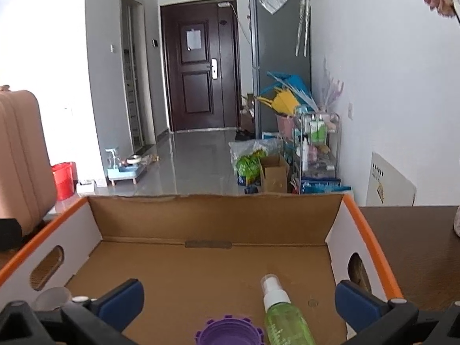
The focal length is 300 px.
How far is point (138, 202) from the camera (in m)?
0.34
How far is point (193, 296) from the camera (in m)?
0.28
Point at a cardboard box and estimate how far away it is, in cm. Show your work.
Location: (275, 169)
Edges: (260, 174), (288, 174)
Size in the image = 288 - 260 = 28 px
Actual size ≈ 19.4 cm
Distance = focal length * actual size / size in the image = 300 * 19.4 / 28 = 207.9 cm
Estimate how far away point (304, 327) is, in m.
0.20
